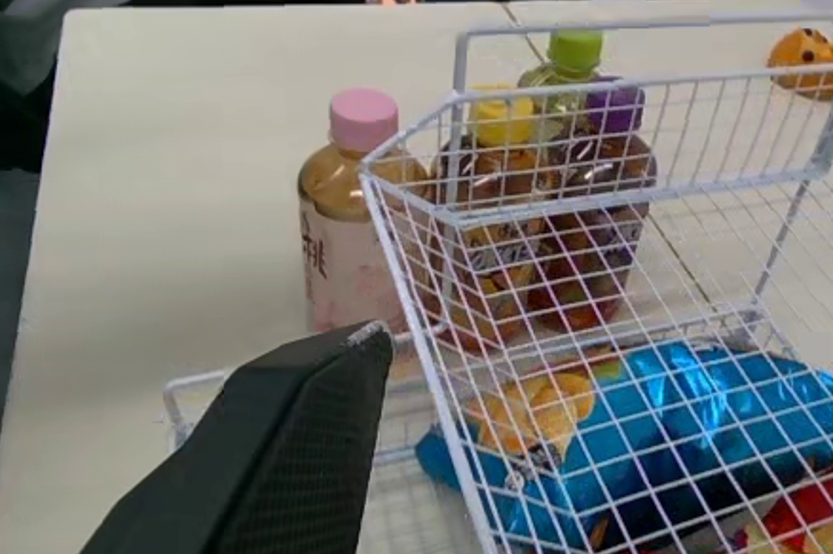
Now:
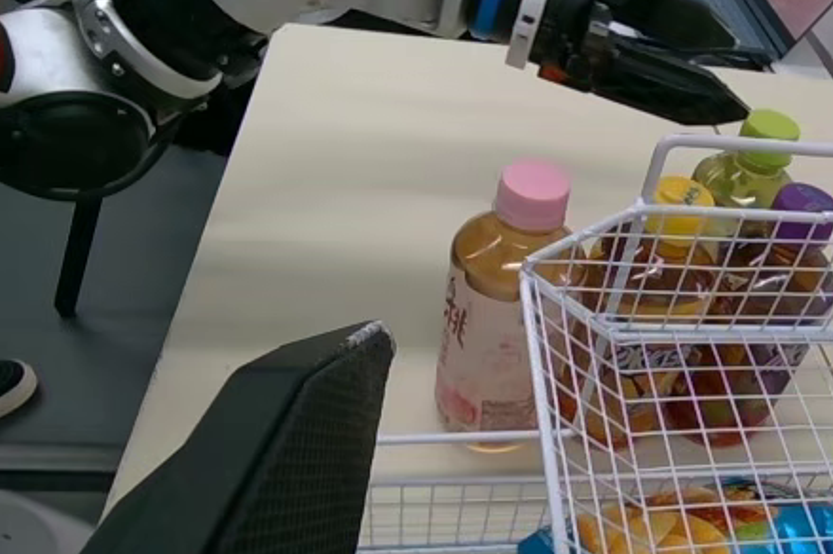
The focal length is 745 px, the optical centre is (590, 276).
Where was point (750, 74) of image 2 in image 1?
[563, 2]
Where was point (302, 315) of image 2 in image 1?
[159, 289]
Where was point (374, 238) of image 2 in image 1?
[219, 206]
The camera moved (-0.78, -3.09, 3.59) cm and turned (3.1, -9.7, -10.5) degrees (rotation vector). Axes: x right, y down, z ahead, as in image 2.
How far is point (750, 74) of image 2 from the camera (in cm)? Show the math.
Same point in image 1: (563, 2)
Lens distortion: small
Without the rotation = (563, 2) rotated by (-3.1, 9.7, 10.5) degrees = (735, 55)
Shift in y = 55 - 74 = -19 px
Pixels from centre = 55 - 276 = -221 px
Depth = (focal length · move down - pixels from centre · move ahead) / shift = (745 · (-3.09) - (-221) · 3.59) / (-19) = (-2302.05 - (-793.39)) / (-19) = -1508.66 / (-19) = 79.4 cm
